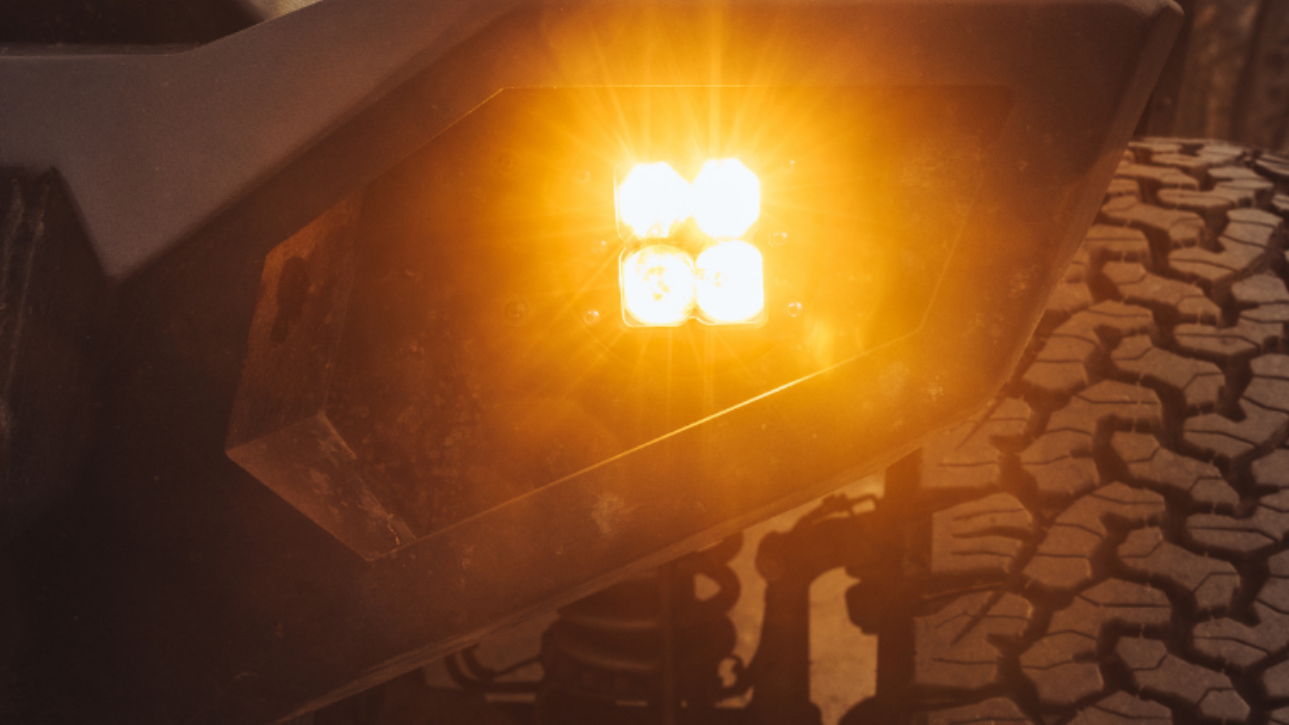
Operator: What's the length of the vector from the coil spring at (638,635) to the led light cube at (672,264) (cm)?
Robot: 43.1 cm.
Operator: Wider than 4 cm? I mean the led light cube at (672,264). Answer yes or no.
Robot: Yes.
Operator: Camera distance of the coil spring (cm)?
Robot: 128.4 cm.
